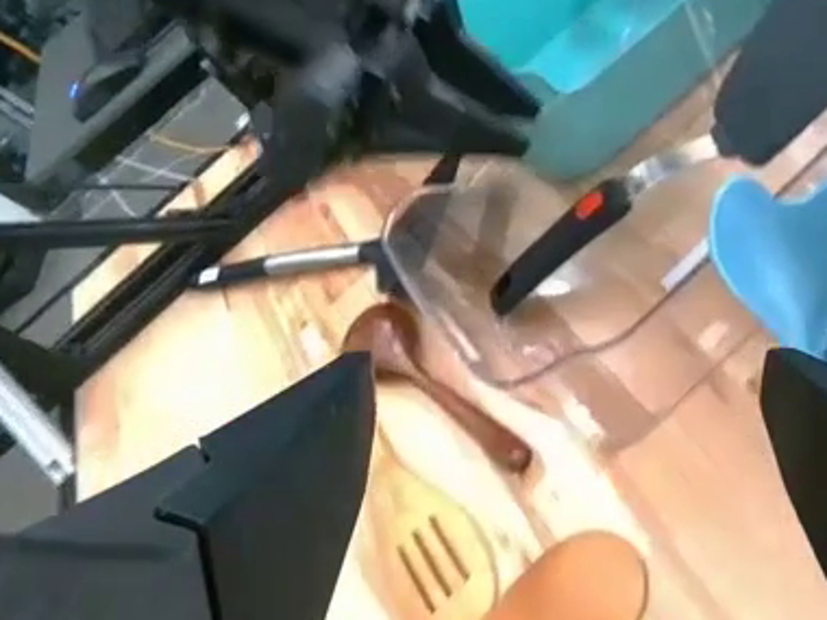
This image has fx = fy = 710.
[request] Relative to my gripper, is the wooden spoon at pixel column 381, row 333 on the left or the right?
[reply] Left
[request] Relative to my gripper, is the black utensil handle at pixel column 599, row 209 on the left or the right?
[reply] Right
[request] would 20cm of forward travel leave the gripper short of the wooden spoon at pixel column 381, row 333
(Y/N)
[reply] Y
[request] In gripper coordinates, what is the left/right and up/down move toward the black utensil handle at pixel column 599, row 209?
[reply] Right by 3.7cm; down by 5.8cm
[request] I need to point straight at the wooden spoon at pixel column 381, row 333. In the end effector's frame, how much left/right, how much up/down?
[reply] Left by 10.5cm; down by 17.4cm
